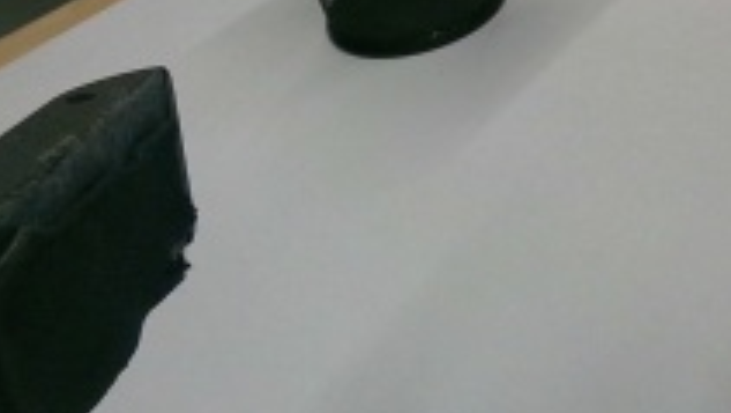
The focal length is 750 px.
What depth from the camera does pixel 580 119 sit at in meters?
0.248

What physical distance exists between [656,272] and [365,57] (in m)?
0.169

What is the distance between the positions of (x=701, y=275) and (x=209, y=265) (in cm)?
14.8

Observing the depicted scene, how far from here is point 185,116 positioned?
32.7 cm

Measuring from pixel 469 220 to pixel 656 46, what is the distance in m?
0.107

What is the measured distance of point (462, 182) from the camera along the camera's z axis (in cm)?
24.3

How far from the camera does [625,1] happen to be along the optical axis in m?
0.296

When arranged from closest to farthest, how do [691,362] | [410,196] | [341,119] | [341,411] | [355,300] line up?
[691,362]
[341,411]
[355,300]
[410,196]
[341,119]

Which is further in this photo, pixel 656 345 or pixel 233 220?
pixel 233 220

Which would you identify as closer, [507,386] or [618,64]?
[507,386]

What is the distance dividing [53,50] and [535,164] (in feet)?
0.967

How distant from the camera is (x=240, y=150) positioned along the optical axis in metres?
0.294

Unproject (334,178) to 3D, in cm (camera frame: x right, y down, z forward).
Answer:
(-1.0, -1.0, 26.4)

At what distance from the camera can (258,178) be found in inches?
10.90

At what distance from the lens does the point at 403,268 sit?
0.222 m

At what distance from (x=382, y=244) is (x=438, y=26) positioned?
0.117 meters

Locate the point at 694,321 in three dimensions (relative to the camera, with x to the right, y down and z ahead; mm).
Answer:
(81, 28, 178)

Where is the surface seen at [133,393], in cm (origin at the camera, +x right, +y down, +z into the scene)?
(-6.0, 4.9, 21.8)

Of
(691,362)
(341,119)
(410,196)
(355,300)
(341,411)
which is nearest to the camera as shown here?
(691,362)

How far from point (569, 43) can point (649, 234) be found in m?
0.109

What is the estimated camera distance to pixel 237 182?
0.279 m

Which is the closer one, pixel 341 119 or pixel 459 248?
pixel 459 248

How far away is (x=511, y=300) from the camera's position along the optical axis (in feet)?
0.661
